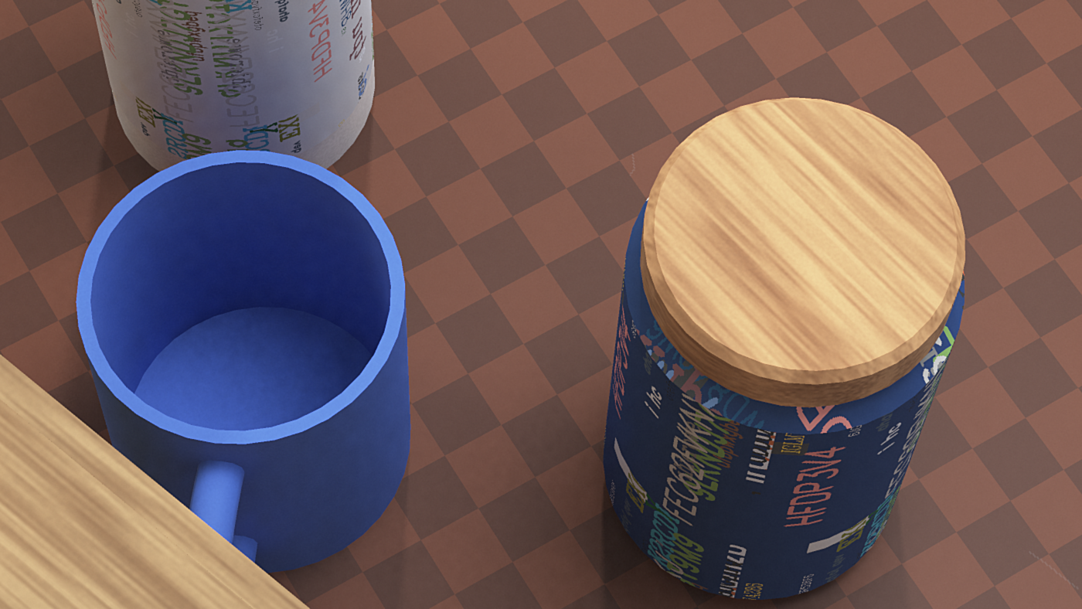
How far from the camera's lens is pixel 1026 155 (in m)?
0.705

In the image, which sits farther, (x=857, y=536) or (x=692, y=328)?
(x=857, y=536)

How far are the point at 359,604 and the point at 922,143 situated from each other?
186 millimetres

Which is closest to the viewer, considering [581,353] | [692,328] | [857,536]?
[692,328]

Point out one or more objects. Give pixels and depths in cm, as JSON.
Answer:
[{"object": "jar", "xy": [779, 345], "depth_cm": 54.5}]

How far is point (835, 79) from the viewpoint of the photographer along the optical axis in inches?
28.08

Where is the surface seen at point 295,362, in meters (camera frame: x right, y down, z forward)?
(-0.059, 0.014, 0.670)

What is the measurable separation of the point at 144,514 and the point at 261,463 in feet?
0.929

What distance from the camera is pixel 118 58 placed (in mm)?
657

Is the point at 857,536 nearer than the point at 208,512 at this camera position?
No

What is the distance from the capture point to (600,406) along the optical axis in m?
0.672

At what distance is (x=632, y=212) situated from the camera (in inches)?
27.36

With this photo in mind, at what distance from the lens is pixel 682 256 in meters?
0.553

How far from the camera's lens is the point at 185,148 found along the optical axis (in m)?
0.676

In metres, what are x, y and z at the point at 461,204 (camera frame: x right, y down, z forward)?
(-0.020, -0.025, 0.695)

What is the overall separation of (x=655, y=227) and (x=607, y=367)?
12.5cm

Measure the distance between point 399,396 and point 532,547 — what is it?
0.058 metres

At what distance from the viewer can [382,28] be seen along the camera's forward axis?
717 mm
